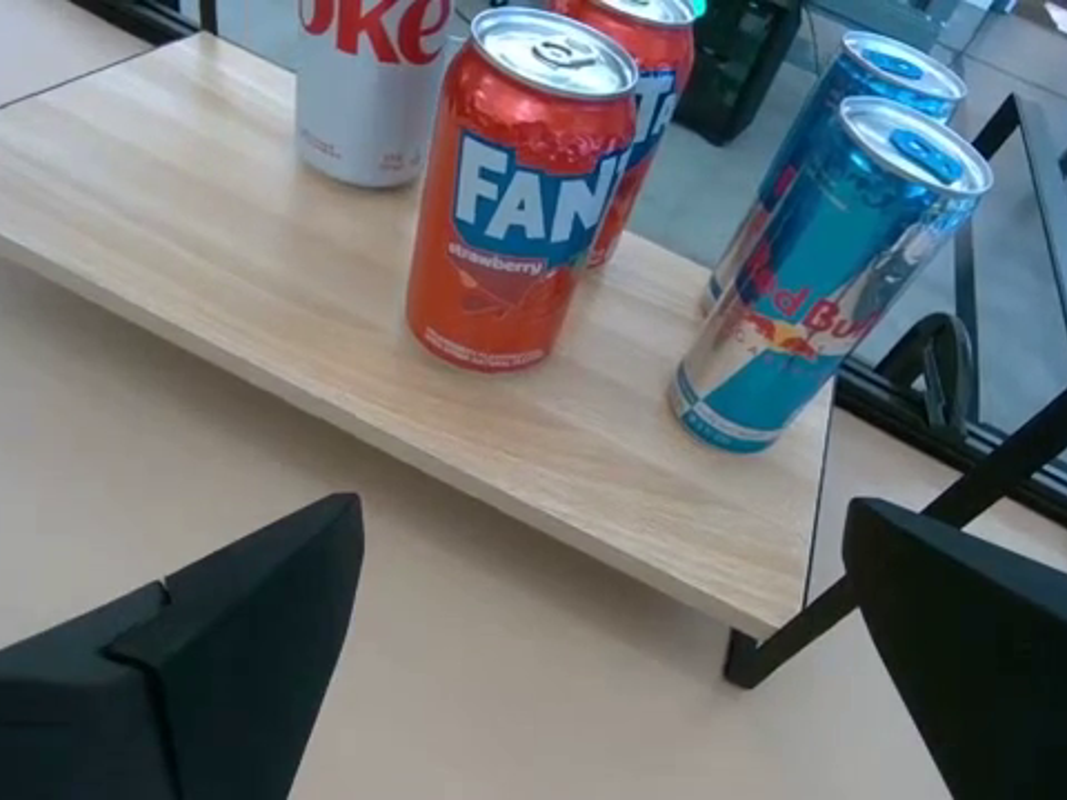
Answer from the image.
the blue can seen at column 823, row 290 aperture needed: 2.0 in
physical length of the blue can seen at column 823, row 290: 5.5 in
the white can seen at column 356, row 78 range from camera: 12.1 in
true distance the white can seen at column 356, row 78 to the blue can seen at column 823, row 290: 8.3 in
